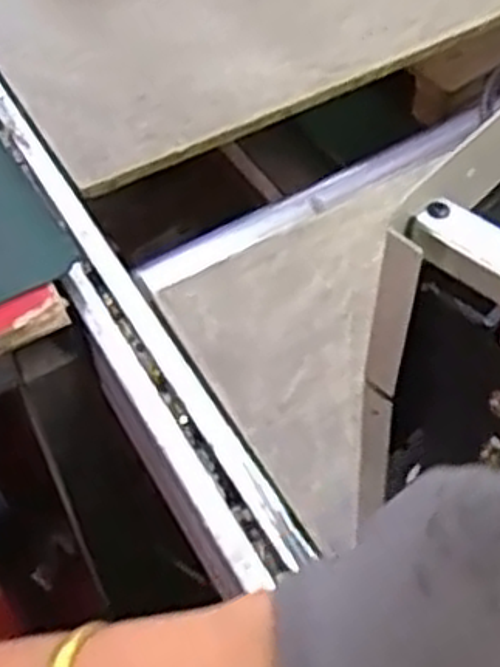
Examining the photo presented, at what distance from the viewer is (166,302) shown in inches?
24.36

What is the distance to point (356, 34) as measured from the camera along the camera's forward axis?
2.597 ft

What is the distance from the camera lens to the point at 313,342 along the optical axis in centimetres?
59.1

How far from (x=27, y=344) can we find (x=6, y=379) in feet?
0.11

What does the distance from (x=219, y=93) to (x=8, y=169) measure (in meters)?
0.17

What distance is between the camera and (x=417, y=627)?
0.884ft

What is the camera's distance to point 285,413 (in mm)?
566

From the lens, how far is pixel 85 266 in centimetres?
65.2

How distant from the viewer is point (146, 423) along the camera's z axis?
580 mm

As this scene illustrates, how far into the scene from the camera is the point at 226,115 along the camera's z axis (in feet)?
2.36

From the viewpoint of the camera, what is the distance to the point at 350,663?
0.911 ft

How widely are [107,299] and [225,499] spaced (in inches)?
6.44

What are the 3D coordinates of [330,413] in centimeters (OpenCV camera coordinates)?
(4.6, 4.5, 57.3)

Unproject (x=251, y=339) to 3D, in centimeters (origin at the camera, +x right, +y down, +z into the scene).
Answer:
(0.1, 0.3, 59.5)

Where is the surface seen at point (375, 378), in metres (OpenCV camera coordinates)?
(0.048, 0.016, 0.378)

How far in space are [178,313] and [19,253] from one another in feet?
0.36

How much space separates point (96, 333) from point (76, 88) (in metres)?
0.25
